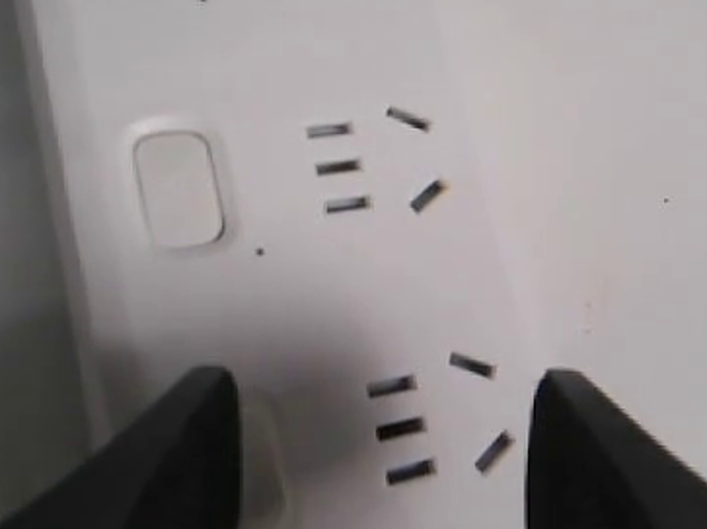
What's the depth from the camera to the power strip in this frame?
About 15.1 cm.
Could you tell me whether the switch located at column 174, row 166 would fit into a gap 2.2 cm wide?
Yes.
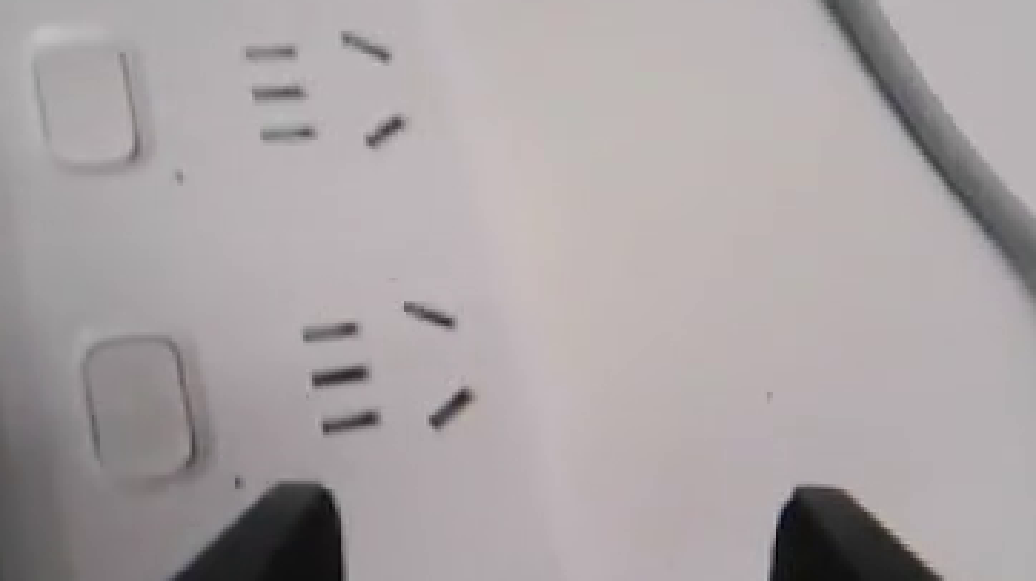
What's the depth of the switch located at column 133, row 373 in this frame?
About 17.7 cm.
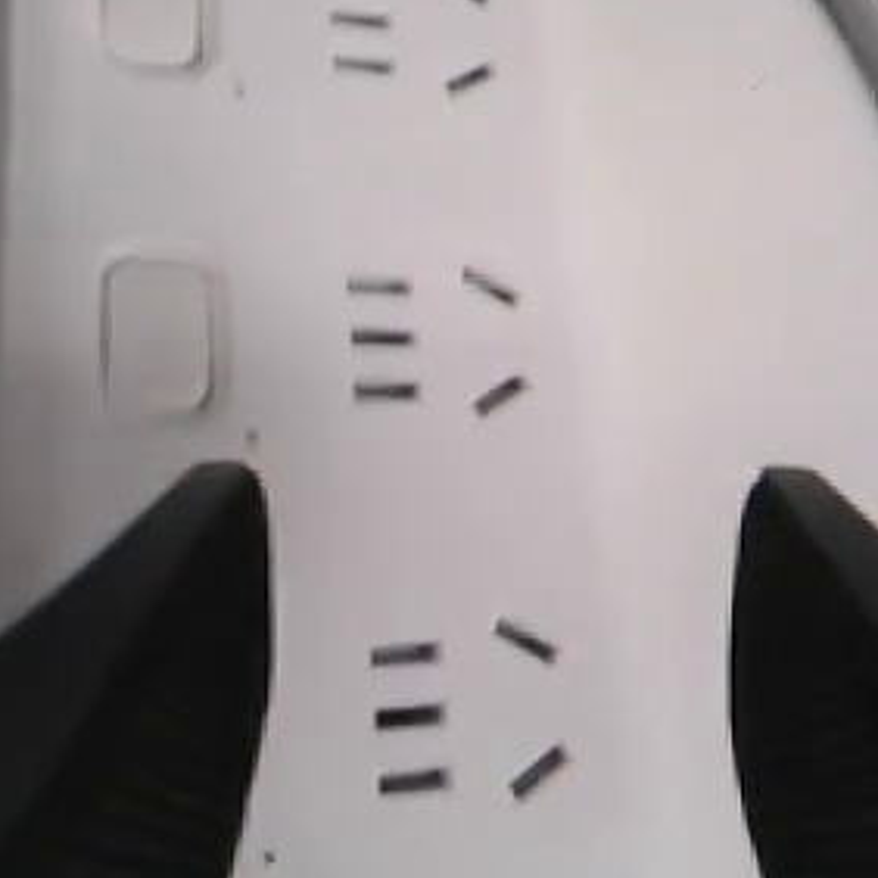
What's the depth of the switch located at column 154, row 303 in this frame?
About 16.8 cm.
